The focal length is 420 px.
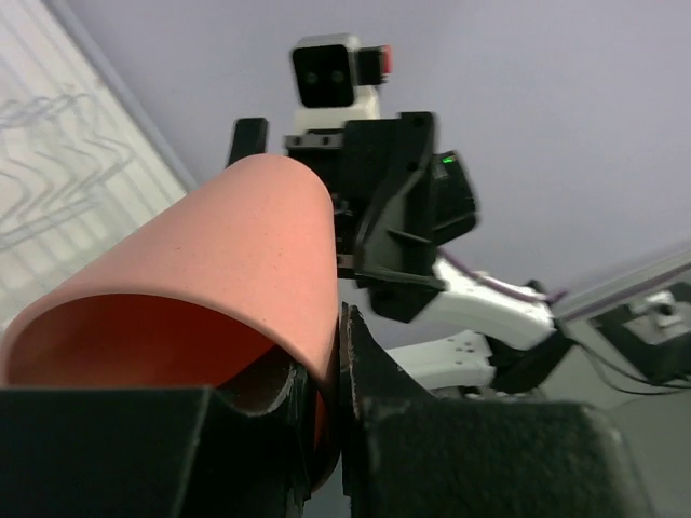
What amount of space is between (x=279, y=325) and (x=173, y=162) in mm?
722

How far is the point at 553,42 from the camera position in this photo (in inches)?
24.97

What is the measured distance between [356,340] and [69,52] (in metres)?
0.719

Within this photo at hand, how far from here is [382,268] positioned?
0.208 meters

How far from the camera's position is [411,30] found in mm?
636

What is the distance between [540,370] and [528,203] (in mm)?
352

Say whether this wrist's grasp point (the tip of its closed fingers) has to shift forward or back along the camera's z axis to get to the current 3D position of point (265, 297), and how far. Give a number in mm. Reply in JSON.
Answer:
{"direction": "back", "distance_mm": 58}

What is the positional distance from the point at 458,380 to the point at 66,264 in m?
0.469

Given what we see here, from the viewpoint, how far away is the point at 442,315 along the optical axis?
423 millimetres

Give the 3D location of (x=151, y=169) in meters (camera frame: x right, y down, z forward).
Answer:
(-0.313, -0.144, 0.653)

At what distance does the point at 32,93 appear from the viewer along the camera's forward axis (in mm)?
502

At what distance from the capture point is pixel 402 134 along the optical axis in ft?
0.803

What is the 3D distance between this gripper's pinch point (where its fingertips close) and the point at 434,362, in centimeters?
42.1

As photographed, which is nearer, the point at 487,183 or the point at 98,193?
the point at 98,193

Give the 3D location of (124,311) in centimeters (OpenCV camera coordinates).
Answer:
(-7.1, 1.5, 13.1)

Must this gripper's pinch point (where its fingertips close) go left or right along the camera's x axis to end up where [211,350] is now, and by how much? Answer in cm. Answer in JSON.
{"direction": "left", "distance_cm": 4.3}

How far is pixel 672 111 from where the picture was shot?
669 millimetres

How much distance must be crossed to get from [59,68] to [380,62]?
0.524 m

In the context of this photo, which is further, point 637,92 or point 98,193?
point 637,92

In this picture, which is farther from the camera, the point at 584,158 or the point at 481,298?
the point at 584,158

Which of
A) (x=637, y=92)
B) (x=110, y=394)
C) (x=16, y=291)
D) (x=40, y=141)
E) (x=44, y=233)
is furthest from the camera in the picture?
(x=637, y=92)

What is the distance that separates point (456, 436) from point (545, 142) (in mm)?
766

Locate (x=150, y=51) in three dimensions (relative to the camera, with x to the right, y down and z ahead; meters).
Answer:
(-0.321, -0.336, 0.663)

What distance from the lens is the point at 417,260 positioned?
24.7cm

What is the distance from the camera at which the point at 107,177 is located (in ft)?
1.814

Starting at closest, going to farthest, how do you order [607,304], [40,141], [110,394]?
1. [110,394]
2. [40,141]
3. [607,304]

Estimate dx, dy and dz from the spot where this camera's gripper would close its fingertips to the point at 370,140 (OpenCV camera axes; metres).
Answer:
(0.020, -0.101, 0.117)
